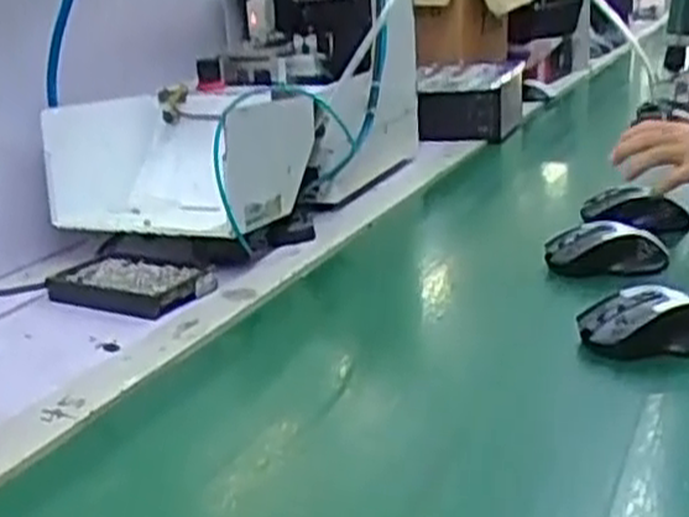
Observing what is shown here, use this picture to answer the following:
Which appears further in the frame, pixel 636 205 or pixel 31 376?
pixel 636 205

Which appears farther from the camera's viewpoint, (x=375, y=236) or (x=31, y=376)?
(x=375, y=236)

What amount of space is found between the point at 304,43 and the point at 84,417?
0.608 m

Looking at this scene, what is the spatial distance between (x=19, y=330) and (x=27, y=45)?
0.884 feet

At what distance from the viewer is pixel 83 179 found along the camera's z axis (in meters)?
0.973

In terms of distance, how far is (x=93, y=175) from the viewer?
0.991 meters

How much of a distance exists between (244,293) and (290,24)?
460 millimetres

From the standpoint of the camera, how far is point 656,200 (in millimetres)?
983

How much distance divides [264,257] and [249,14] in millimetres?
437

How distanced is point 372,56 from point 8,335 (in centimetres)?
56.8

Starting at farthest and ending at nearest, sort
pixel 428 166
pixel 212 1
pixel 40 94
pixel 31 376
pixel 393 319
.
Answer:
1. pixel 428 166
2. pixel 212 1
3. pixel 393 319
4. pixel 40 94
5. pixel 31 376

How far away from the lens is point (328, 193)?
1.160 metres

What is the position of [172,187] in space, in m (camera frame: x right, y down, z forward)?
(-0.195, -0.081, 1.057)

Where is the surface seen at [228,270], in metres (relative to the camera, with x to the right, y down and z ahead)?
(-0.115, 0.012, 0.917)

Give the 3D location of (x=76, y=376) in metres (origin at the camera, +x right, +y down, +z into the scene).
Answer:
(-0.200, 0.088, 0.695)

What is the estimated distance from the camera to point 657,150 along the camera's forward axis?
0.972 meters

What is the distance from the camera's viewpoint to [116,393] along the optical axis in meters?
0.674

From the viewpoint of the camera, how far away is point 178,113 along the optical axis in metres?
1.105

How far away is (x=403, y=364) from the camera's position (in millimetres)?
1015

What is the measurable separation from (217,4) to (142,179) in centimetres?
29.1

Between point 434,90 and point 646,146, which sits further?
point 434,90

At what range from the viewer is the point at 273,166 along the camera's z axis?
95.9 centimetres

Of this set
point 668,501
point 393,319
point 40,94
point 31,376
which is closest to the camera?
point 668,501
